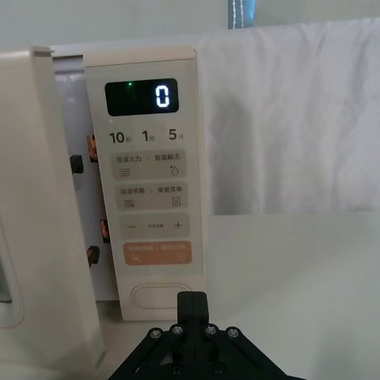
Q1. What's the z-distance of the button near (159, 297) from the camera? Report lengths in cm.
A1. 28.6 cm

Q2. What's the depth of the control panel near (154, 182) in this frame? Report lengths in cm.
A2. 24.7 cm

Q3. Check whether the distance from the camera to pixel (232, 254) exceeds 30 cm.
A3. Yep

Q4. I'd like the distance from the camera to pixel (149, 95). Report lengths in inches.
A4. 8.8 in

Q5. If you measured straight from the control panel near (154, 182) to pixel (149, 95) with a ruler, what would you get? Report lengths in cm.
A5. 6.6 cm

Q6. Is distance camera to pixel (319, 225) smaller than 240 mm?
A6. Nope

